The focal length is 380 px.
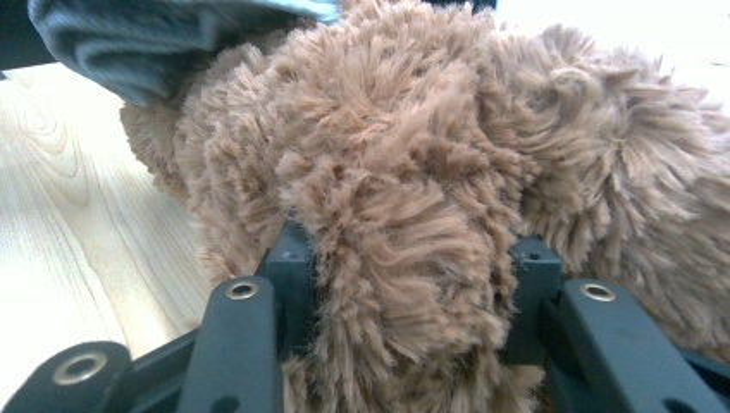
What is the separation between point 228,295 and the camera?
69 mm

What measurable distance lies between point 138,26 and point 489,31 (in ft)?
0.465

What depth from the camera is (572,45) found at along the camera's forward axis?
0.292 feet

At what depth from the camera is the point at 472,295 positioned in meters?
0.073

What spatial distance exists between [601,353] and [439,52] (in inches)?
2.74

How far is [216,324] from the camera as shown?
0.062m

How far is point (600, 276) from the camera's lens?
0.084m

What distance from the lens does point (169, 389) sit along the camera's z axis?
6.2 centimetres

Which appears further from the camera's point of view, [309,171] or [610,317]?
[309,171]

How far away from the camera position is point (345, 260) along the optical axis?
0.249 ft

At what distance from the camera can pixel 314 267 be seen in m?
0.077

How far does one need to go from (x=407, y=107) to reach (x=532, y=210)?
0.037 metres

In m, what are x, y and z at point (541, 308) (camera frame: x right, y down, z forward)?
(0.035, 0.021, 0.075)

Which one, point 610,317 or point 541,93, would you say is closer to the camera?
point 610,317

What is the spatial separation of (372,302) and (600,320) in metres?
0.039

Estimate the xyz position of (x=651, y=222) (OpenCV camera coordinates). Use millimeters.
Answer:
(62, 4, 80)

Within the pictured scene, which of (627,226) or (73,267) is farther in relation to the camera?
(73,267)

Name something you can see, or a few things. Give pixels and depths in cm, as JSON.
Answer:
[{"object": "fur", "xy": [405, 214], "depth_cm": 7.6}]
